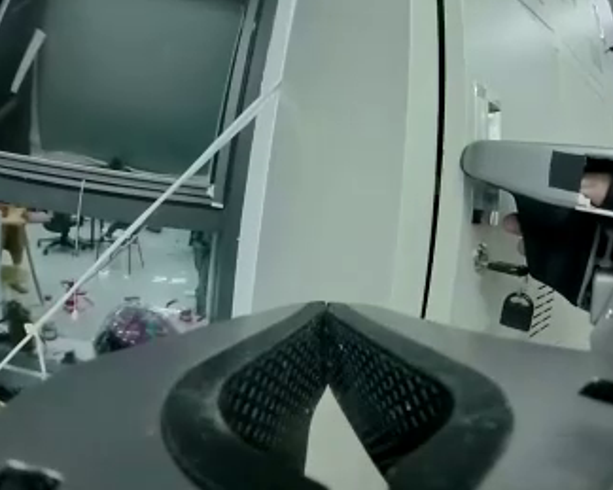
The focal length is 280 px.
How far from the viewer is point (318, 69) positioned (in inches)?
13.18

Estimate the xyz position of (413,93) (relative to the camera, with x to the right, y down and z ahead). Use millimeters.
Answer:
(77, -105, 174)

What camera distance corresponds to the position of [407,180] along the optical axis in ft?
0.600

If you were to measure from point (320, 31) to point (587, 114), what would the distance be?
0.456m

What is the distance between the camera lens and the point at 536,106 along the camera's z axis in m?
0.235

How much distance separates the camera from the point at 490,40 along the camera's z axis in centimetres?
19.5

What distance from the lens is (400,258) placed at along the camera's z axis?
191mm

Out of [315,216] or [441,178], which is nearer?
[441,178]

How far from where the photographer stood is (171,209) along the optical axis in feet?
2.517

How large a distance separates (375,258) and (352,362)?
0.120m

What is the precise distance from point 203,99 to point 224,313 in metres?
0.652

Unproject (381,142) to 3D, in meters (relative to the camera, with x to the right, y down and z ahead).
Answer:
(0.058, -0.077, 0.205)

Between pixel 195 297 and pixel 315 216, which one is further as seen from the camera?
pixel 195 297

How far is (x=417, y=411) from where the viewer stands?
0.246ft

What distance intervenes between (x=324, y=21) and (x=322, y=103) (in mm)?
143

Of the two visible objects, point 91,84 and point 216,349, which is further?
point 91,84

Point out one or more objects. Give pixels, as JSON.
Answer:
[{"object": "dark window", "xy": [139, 57]}]

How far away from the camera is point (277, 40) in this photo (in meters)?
0.709
